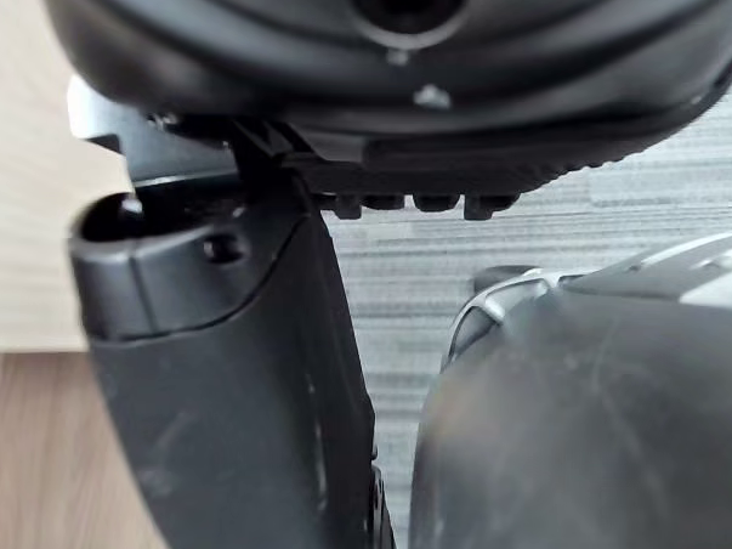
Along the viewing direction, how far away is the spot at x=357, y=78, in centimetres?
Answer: 4.7 cm
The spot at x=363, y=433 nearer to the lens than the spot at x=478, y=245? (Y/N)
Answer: Y
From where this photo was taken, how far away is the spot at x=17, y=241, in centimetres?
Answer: 29.8 cm
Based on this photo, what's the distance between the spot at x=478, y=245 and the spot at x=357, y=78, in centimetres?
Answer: 54.6 cm
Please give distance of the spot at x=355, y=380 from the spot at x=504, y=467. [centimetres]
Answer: 4.4 cm
